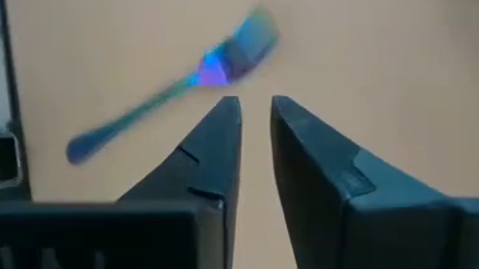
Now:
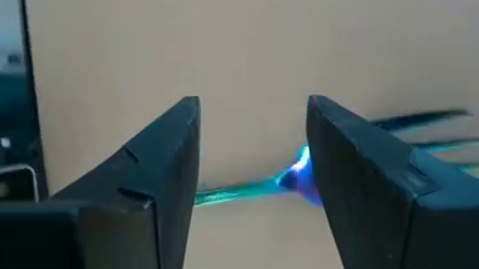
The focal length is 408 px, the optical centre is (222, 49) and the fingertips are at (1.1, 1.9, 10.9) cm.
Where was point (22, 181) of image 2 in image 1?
[6, 145]
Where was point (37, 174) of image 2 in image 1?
[18, 142]
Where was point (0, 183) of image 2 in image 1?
out of view
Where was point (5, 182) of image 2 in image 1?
out of view
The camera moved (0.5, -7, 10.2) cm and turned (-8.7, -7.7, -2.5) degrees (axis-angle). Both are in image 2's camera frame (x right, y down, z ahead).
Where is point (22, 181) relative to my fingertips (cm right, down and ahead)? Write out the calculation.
Match in image 1: (6, 145)
Lens distortion: small
Corrected for the turn = (6, 145) rotated by (8.7, 7.7, 2.5) degrees = (73, 70)
Shift in y = 70 - 181 = -111 px
Pixels from centre = 70 - 49 = 21 px
Depth = (focal length · move down - pixels from centre · move ahead) / shift = (408 · (-7) - 21 · 10.2) / (-111) = (-2856 - 214.2) / (-111) = -3070.2 / (-111) = 27.7 cm
Right of the camera ≈ -13.8 cm
Down from the camera ≈ 9.1 cm
Offset = (right, down, depth) - fingertips = (-13.8, 9.1, 27.7) - (1.1, 1.9, 10.9) = (-14.9, 7.2, 16.8) cm
Would the fingertips close on that exact spot? no
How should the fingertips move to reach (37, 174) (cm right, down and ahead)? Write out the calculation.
Match in image 1: (18, 142)
Lens distortion: small
Corrected for the turn = (18, 142) rotated by (8.7, 7.7, 2.5) degrees = (84, 68)
Shift in y = 68 - 174 = -106 px
Pixels from centre = 68 - 49 = 19 px
Depth = (focal length · move down - pixels from centre · move ahead) / shift = (408 · (-7) - 19 · 10.2) / (-106) = (-2856 - 193.8) / (-106) = -3049.8 / (-106) = 28.8 cm
Right of the camera ≈ -13.2 cm
Down from the camera ≈ 9.0 cm
Offset = (right, down, depth) - fingertips = (-13.2, 9.0, 28.8) - (1.1, 1.9, 10.9) = (-14.3, 7.1, 17.9) cm
Would the fingertips close on that exact spot? no
